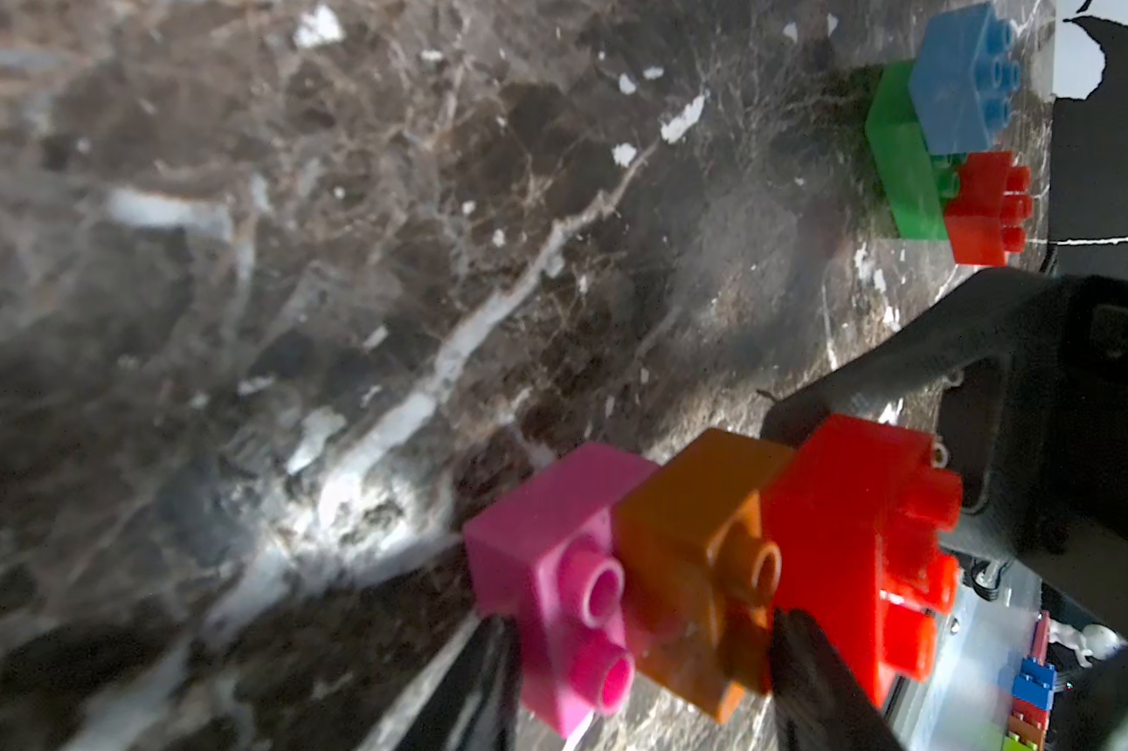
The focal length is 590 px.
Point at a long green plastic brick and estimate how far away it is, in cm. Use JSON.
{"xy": [921, 179], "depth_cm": 22.5}
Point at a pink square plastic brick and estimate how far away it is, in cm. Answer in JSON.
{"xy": [548, 575], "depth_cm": 8.9}
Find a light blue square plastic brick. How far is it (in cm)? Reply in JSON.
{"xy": [967, 77], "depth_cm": 18.3}
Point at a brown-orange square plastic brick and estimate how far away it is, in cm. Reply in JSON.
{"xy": [699, 561], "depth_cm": 8.9}
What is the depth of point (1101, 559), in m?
0.128
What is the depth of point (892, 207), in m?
0.243
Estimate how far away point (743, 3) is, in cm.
15.1
